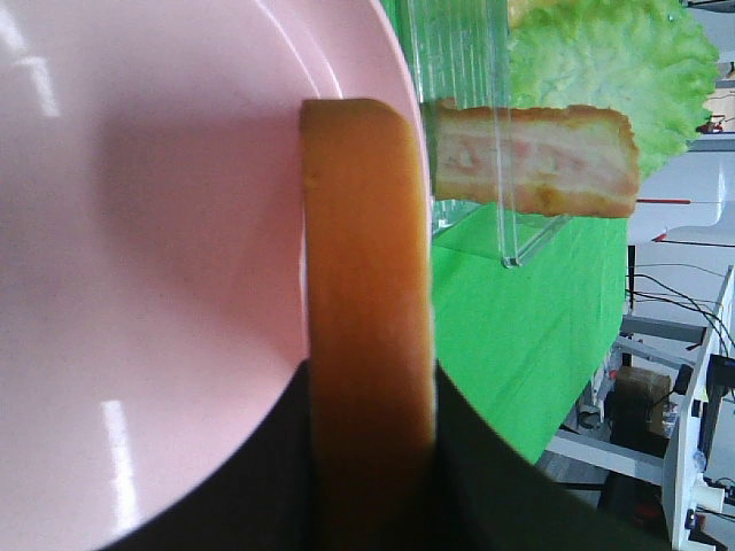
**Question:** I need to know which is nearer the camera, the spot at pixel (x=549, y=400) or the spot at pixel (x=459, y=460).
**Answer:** The spot at pixel (x=459, y=460)

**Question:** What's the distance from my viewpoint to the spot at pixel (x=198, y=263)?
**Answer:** Around 17.1 centimeters

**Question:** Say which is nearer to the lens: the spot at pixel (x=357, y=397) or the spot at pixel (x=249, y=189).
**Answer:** The spot at pixel (x=357, y=397)

